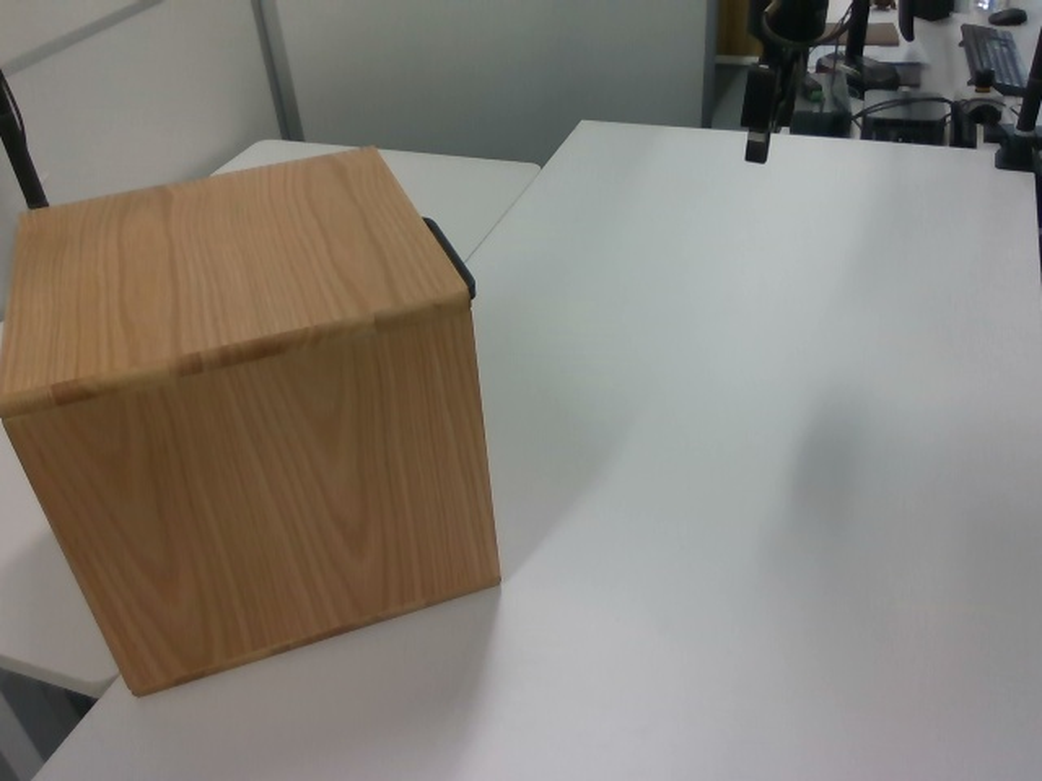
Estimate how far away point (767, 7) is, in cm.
92.0
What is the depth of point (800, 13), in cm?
91.3
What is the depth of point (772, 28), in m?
0.928
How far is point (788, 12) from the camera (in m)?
0.914
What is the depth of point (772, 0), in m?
0.915
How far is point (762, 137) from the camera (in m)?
0.975
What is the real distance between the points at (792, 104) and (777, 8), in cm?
14.8
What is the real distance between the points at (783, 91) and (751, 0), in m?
0.090
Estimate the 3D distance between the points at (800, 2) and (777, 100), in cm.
9.2
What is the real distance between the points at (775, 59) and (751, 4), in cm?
5.6
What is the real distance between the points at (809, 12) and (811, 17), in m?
0.006
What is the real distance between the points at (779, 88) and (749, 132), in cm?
4.9
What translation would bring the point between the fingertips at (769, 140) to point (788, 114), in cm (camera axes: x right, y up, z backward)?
2.5, 3.2, -1.9
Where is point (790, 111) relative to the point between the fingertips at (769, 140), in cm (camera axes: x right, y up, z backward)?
2.6, 3.5, -1.6
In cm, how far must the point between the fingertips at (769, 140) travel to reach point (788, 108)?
4.8
